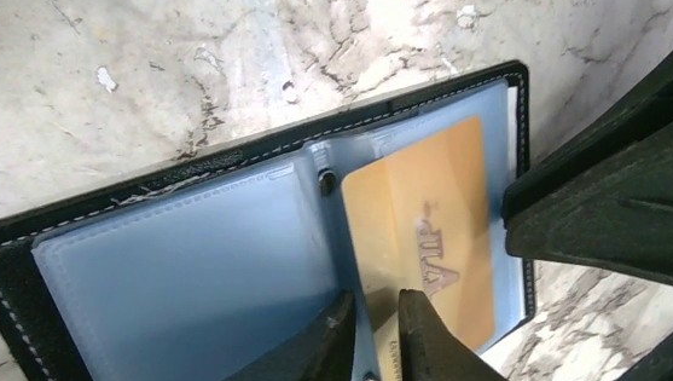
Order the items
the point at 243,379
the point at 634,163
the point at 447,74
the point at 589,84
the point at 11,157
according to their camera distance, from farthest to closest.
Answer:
the point at 589,84 > the point at 447,74 > the point at 634,163 > the point at 11,157 > the point at 243,379

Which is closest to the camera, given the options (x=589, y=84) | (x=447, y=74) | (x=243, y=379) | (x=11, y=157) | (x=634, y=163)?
(x=243, y=379)

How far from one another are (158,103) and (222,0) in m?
0.026

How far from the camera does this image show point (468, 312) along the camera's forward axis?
0.579 ft

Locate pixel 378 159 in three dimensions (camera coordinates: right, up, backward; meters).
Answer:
(0.012, 0.008, -0.143)

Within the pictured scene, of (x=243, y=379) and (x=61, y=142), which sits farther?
(x=61, y=142)

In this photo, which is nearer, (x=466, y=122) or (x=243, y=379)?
(x=243, y=379)

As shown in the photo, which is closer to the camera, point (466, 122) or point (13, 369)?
point (13, 369)

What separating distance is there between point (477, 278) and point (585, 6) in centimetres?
10.3

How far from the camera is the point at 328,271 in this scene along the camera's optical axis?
0.480ft

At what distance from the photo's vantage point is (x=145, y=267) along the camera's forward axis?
12.2cm

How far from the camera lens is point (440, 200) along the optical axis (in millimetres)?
157

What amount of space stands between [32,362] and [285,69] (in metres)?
0.086

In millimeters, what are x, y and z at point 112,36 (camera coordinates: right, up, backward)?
(-44, 30, -113)

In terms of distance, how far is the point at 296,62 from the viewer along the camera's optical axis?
0.134 meters

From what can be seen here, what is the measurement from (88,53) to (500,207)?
0.412 ft

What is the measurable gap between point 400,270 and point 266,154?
0.172ft

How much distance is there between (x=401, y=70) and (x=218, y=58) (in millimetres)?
51

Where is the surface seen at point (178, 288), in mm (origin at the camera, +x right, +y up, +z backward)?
(-36, -23, -126)

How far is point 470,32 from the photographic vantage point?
158mm

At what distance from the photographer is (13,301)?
113 mm

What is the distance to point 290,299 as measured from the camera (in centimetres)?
14.1

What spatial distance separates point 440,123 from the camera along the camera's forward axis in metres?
0.153
